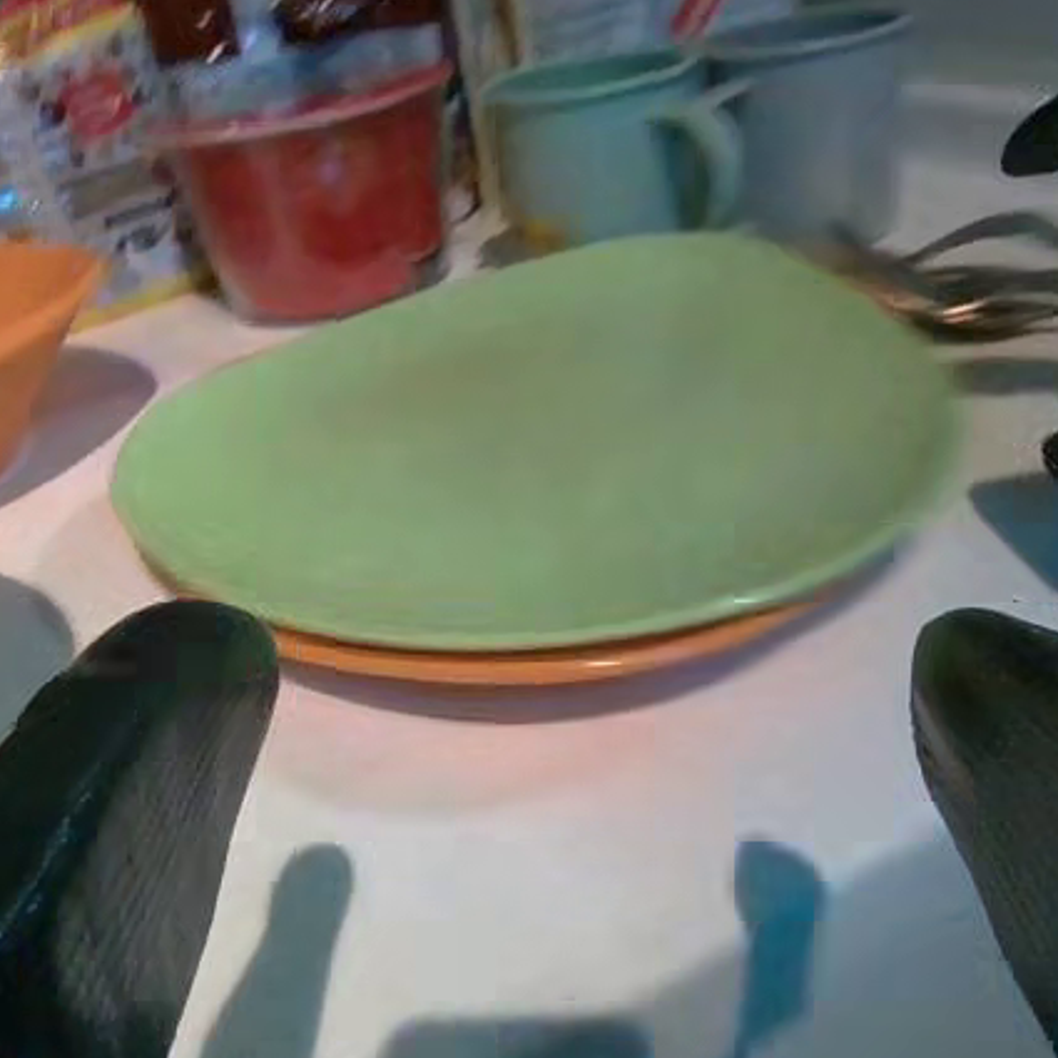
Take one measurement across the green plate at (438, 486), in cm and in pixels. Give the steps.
Real size ~ 20.3 cm
Edges: (149, 559), (934, 362)
Size in the image = sqrt((934 - 149)**2 + (559 - 362)**2) = 809 px
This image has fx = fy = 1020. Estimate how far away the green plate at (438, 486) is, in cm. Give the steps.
Depth = focal length * real size / size in the image = 1020 * 20.3 / 809 = 25.6 cm
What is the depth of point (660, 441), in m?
0.275
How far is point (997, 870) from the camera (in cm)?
8.7
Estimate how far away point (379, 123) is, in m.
0.393
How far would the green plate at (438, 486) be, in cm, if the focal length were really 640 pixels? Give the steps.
Depth = focal length * real size / size in the image = 640 * 20.3 / 809 = 16.1 cm
